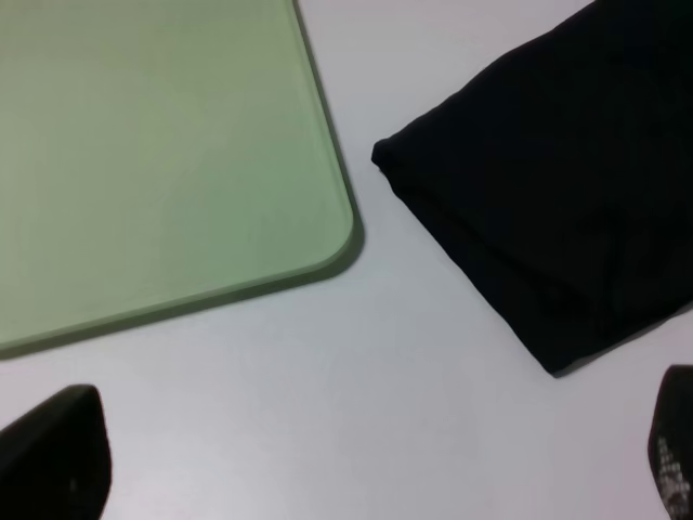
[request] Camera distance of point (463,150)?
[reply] 42.8cm.
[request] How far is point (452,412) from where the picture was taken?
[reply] 36.2cm.
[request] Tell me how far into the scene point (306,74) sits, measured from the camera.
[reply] 49.6cm.
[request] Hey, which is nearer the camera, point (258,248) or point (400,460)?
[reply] Point (400,460).
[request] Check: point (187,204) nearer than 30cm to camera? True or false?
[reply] False.
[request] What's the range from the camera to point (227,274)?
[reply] 41.7cm.
